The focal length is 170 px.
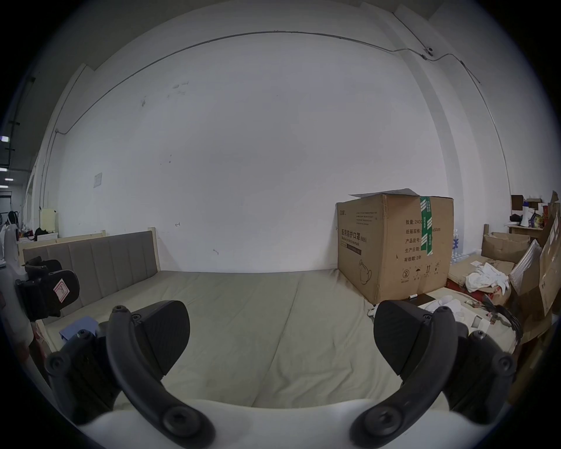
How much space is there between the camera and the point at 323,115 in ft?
3.769

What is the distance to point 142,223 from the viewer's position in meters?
1.179

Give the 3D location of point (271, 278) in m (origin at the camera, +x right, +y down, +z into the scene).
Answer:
(-0.058, 0.353, 1.047)

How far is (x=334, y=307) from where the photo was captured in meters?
0.650

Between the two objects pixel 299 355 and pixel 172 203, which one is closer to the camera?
pixel 299 355

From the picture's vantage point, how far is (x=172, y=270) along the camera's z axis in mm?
1205

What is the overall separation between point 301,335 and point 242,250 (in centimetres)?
82.3

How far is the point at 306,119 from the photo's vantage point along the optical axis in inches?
45.37

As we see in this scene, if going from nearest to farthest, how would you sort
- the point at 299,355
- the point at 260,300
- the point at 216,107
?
1. the point at 299,355
2. the point at 260,300
3. the point at 216,107

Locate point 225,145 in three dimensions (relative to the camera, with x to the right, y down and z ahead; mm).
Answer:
(-432, -622, 1161)

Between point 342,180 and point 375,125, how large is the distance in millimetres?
654

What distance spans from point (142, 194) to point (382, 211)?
5.911 feet

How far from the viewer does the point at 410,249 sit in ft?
1.915

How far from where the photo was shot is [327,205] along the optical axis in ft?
3.911

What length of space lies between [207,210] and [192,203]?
0.152 metres

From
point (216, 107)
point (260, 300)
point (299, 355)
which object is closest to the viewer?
point (299, 355)

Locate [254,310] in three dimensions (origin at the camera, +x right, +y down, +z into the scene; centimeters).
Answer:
(-11.6, 37.6, 65.8)

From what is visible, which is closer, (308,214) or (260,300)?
(260,300)

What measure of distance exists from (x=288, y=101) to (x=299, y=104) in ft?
0.321

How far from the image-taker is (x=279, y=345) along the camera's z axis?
434mm

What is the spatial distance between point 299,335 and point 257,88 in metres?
1.729

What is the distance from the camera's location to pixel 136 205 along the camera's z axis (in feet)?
3.842

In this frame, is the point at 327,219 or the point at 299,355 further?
the point at 327,219
